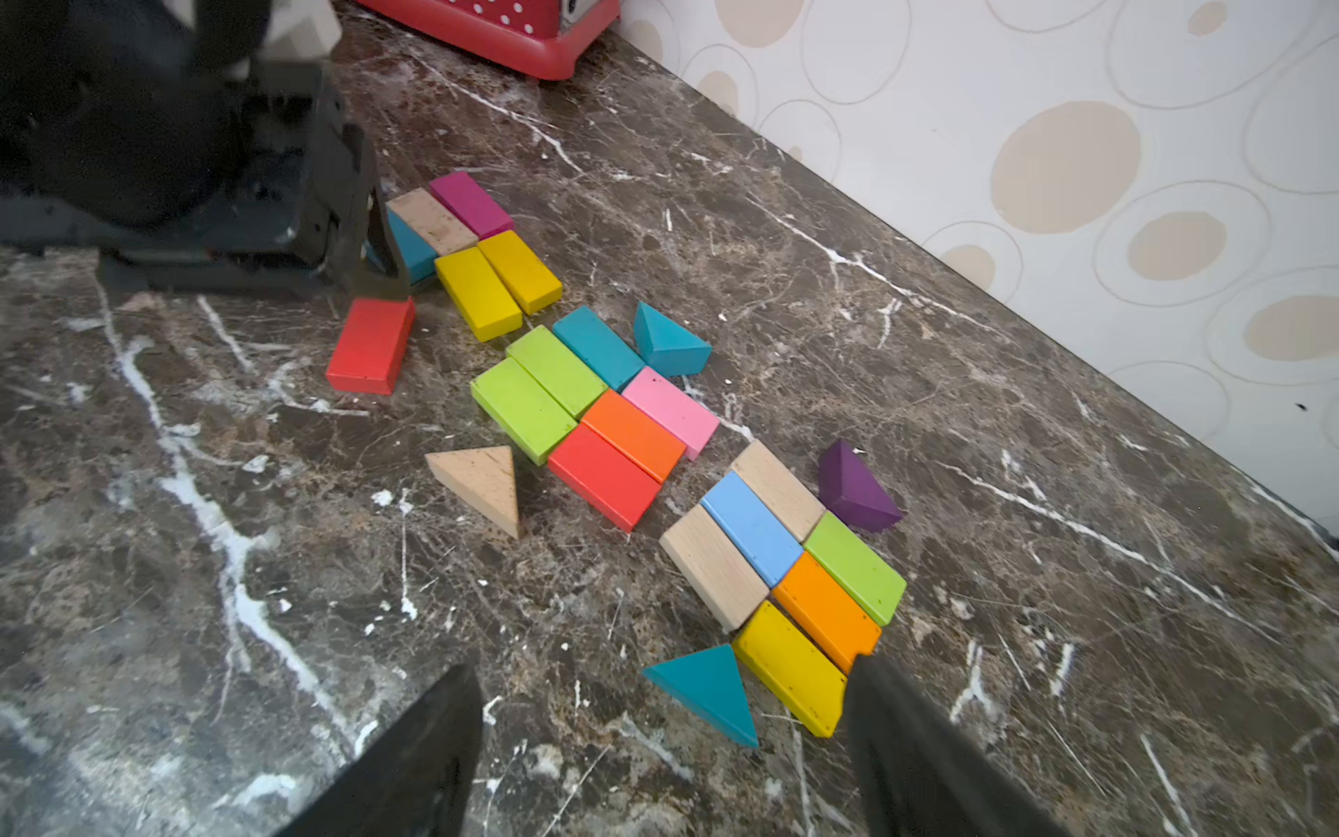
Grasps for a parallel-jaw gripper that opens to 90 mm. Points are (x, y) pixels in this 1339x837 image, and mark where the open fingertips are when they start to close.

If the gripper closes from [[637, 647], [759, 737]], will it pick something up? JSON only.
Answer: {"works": true}

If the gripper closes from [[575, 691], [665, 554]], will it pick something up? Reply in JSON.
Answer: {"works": false, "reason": "misses"}

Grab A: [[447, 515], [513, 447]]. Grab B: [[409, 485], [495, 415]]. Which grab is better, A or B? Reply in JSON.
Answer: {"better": "A", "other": "slips"}

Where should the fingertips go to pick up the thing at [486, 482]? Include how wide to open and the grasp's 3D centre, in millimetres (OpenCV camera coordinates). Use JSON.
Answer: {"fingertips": [[459, 527], [523, 453]], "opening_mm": 50, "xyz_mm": [-95, 37, 255]}

